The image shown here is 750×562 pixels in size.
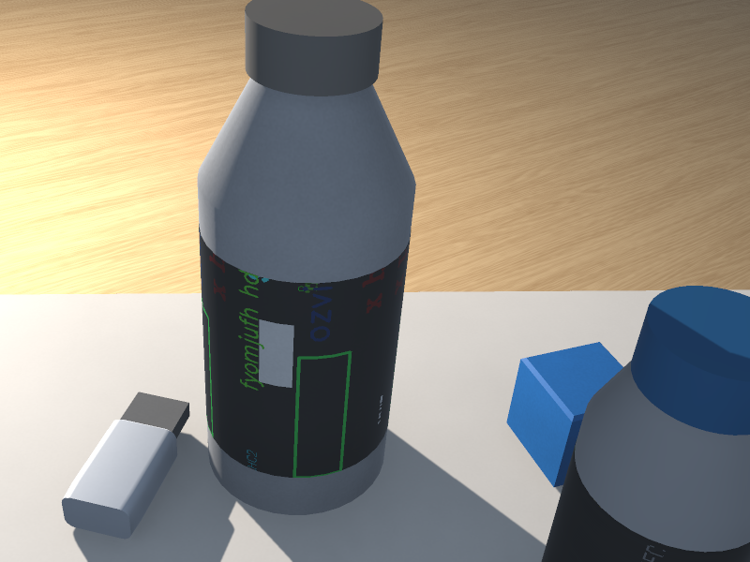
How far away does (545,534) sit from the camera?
24.7cm

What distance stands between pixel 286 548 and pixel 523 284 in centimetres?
71.6

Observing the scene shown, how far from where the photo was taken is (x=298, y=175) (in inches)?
7.57

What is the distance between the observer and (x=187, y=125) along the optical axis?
3.851 feet

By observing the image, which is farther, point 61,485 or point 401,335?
point 401,335

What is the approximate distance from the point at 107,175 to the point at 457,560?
90.0 cm

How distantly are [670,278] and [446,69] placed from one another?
0.602m

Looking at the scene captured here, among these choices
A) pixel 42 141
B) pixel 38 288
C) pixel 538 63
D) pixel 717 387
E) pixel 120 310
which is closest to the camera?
pixel 717 387

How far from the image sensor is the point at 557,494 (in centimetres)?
26.0

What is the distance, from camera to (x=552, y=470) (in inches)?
10.22

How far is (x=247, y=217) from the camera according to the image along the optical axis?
19.6 centimetres

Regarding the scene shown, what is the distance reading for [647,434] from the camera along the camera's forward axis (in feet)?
0.563

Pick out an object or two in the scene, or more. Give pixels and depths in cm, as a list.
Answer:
- plug [127,467]: 24.0 cm

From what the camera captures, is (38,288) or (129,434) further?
(38,288)

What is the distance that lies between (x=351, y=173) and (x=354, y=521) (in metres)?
0.104

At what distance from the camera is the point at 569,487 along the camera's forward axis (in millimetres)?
195

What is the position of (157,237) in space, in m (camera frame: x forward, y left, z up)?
(0.946, 0.232, 0.046)

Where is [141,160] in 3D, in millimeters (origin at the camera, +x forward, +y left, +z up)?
(1084, 286, 147)
